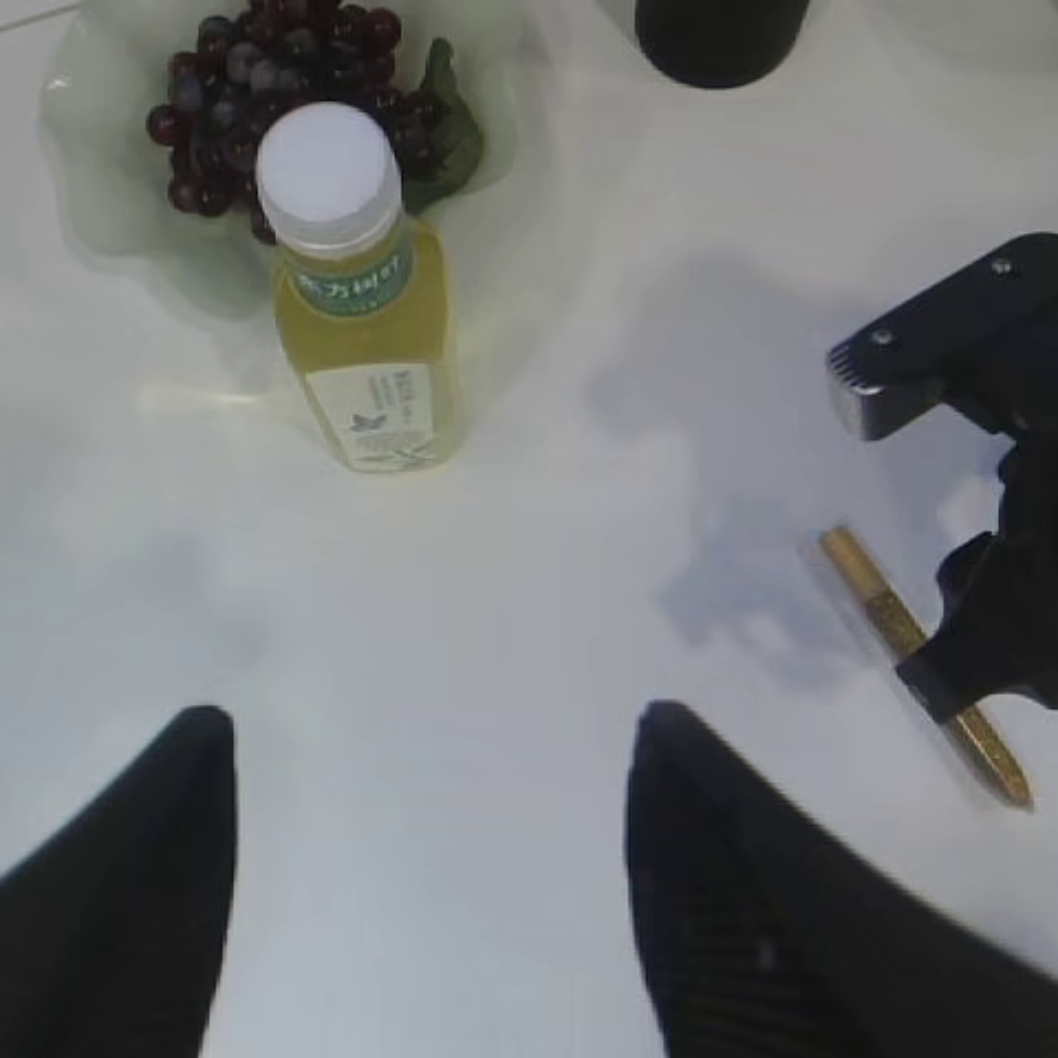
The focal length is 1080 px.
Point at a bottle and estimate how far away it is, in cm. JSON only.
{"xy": [360, 276], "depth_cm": 33.1}
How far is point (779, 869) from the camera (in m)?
0.084
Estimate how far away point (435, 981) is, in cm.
43.2
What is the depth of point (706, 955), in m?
0.093
